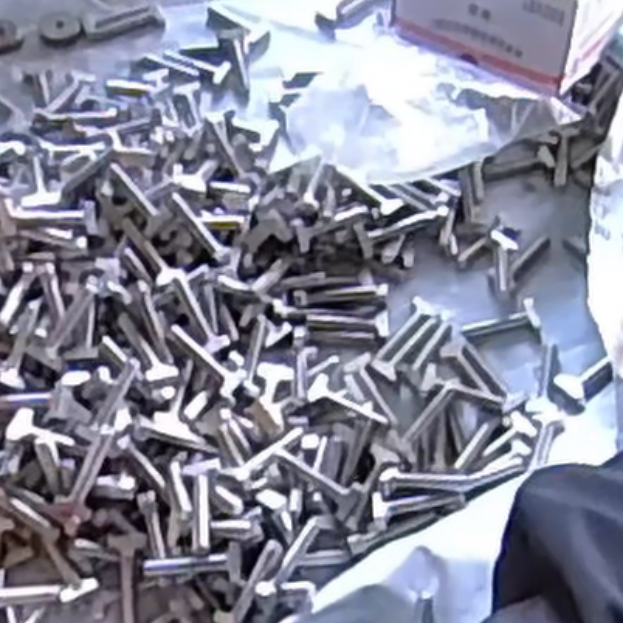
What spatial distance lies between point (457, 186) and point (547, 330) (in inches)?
4.73

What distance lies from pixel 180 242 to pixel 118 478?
15.6cm

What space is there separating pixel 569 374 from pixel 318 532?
0.194 meters

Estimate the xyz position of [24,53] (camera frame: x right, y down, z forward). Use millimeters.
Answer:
(-222, -201, 911)

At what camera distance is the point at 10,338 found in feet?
2.413

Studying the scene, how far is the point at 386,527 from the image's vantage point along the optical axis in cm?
69.2

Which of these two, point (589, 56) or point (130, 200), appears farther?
point (589, 56)

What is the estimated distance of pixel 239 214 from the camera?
2.569 feet

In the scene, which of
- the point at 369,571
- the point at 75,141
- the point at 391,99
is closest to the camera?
the point at 369,571

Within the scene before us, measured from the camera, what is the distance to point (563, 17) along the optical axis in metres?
0.778

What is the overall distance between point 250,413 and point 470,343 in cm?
15.5

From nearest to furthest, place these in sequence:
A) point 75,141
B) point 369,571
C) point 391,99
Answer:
1. point 369,571
2. point 391,99
3. point 75,141

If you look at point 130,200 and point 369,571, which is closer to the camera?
point 369,571

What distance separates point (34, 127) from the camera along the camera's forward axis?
33.21 inches

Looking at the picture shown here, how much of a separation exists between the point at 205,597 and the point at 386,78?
33.3cm

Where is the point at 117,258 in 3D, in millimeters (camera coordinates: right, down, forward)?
(-124, -35, 758)

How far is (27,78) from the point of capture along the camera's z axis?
2.940 ft

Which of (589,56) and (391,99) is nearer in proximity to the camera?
(391,99)

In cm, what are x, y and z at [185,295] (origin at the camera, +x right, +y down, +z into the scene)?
(-7.8, -1.1, 73.9)

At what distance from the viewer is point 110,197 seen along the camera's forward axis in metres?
0.769

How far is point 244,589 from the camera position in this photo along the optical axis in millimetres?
660

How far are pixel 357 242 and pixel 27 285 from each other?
213 millimetres

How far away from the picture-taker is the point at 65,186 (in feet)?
2.564
